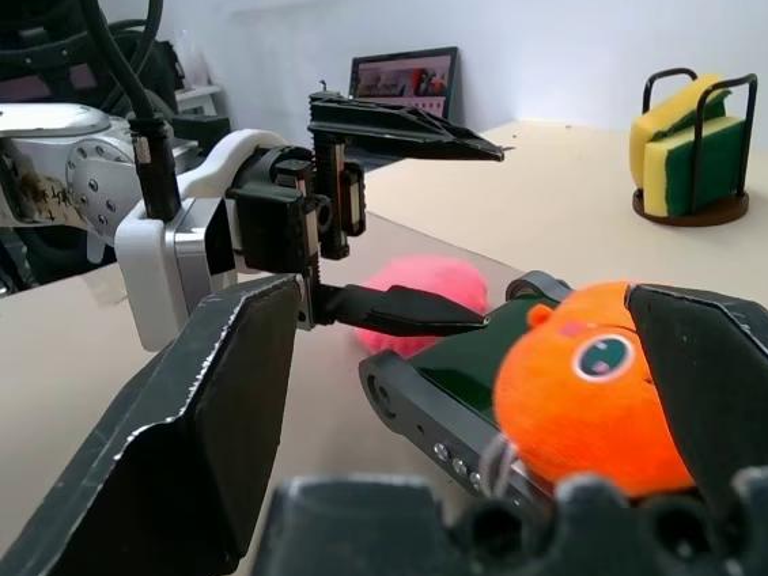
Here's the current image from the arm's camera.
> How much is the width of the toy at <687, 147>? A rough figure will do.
Approximately 10 cm.
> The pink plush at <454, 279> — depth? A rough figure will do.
Approximately 36 cm.
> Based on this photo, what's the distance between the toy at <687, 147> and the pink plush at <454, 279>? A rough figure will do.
Approximately 25 cm.
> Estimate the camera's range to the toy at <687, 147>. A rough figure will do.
Approximately 46 cm.
